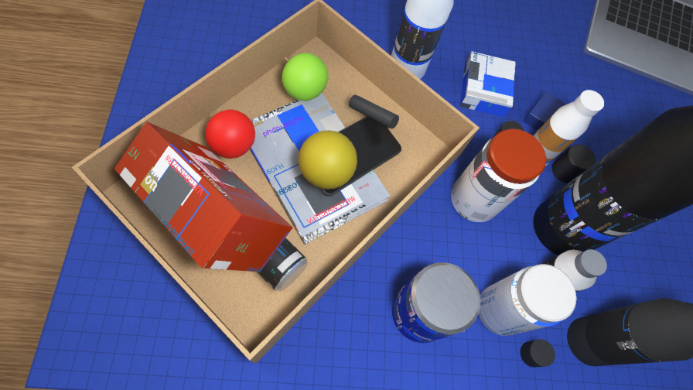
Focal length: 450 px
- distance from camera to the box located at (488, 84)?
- 67.8 centimetres.
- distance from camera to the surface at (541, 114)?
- 67.7 centimetres.
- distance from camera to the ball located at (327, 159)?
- 51.5 centimetres.
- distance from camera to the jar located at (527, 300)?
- 45.7 centimetres.
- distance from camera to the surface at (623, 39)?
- 77.2 centimetres.
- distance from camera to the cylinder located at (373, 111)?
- 62.3 centimetres.
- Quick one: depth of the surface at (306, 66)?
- 59.6 centimetres.
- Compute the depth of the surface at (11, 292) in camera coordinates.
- 125.6 centimetres.
